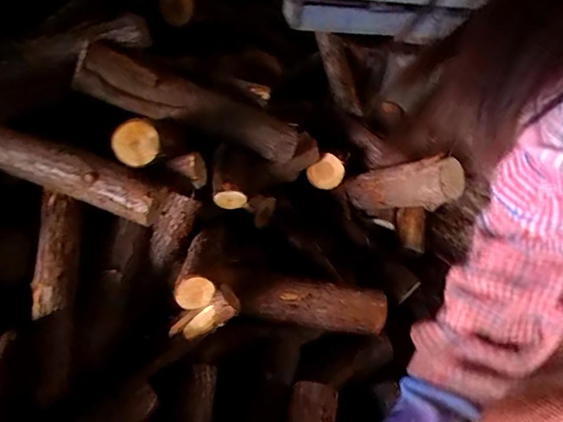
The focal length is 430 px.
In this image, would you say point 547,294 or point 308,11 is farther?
point 308,11

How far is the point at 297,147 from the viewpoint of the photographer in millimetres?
1083

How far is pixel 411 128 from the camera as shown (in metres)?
1.619

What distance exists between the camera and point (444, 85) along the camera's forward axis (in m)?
1.615

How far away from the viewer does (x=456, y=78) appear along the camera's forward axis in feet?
5.247

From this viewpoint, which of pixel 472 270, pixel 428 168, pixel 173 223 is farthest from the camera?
pixel 428 168

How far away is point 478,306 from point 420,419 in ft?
0.362

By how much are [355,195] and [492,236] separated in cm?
89.6

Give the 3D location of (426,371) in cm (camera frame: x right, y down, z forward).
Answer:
(13.2, 14.5, 38.7)

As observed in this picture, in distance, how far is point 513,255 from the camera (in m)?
0.364

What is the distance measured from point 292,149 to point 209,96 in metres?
0.237

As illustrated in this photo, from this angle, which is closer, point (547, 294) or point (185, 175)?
point (547, 294)

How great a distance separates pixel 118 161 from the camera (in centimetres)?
76.6

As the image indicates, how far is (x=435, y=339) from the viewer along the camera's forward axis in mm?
389

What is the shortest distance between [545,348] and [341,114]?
4.111ft

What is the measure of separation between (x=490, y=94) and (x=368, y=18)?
3.595 feet

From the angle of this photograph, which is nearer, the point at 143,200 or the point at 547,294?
the point at 547,294

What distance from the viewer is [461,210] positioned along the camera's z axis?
1600mm

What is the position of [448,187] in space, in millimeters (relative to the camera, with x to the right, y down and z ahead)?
(435, -62, 1111)

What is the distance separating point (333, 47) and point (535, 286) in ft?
4.779

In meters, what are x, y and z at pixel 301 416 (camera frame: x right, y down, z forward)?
(0.038, 0.392, 0.815)

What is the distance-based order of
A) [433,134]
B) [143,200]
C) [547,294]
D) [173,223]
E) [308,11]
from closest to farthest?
[547,294], [308,11], [143,200], [173,223], [433,134]

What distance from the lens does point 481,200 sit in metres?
1.623
